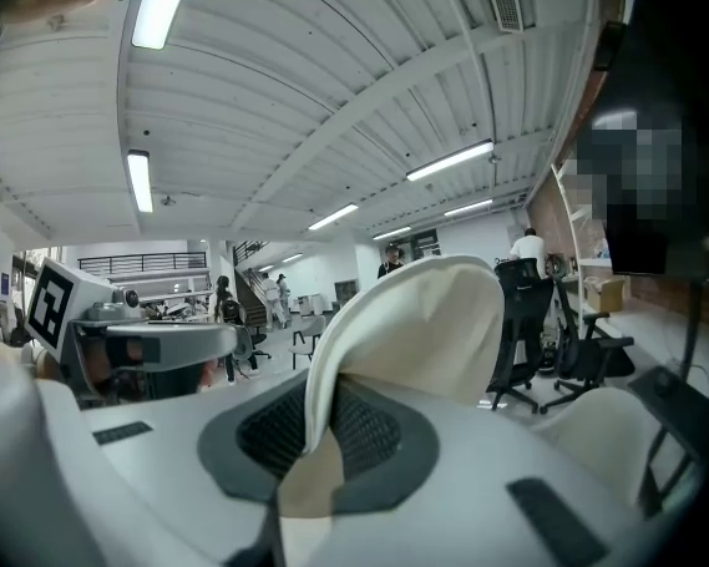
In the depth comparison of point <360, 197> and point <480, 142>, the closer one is point <480, 142>.
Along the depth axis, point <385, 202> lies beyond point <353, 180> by 1.12 meters.
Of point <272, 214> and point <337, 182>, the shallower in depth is point <337, 182>.
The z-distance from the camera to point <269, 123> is 1.44 meters.
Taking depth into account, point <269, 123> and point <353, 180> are 1.70 meters apart.
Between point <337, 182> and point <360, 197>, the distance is 0.82 meters.
